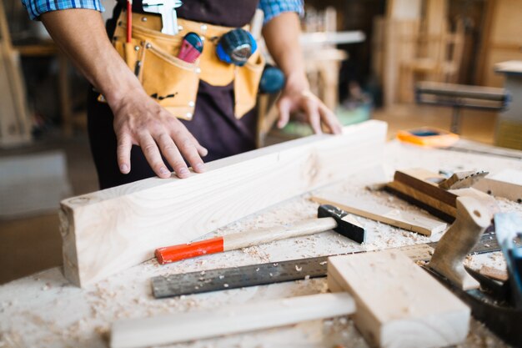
Is the wooden plank @ (203, 199) less than 7 ft away from where the picture was taken? Answer yes or no.
Answer:
yes
The metal ruler @ (279, 272) is how far from the camera? Tell me briefly.
Answer:
I'd estimate 3.3 ft.
Which is at less depth: the point at (89, 292) or the point at (321, 119)? Tell me briefly.
Answer:
The point at (89, 292) sits closer.
depth from camera for the tan tool pouch @ (179, 72)
Tell me briefly.
Answer:
Somewhere near 4.4 ft.
Depth reading at the point at (138, 23)? Tell me briefly.
Answer:
Maybe 4.3 ft.
Say the depth of the point at (362, 146). Tell me briefly.
Answer:
Depth: 4.8 ft.
